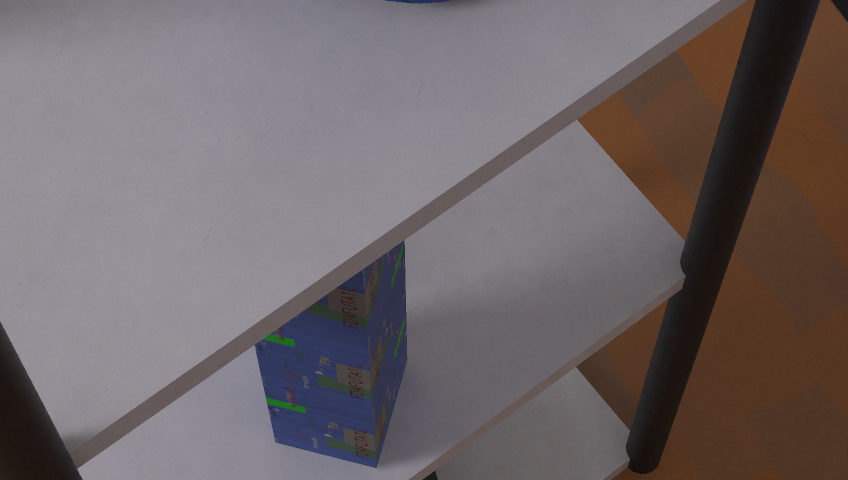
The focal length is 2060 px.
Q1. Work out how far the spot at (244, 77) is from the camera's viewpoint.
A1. Roughly 57 cm.

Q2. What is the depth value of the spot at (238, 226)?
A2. Roughly 55 cm.

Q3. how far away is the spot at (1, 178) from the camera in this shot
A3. Roughly 56 cm.

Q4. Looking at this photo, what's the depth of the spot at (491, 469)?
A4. Roughly 102 cm.

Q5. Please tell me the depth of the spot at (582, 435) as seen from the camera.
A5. Roughly 103 cm.

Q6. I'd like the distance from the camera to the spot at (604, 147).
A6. Roughly 111 cm.

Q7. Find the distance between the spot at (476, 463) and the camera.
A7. Roughly 102 cm.

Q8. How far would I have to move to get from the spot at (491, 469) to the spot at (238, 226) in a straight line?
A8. Roughly 49 cm.

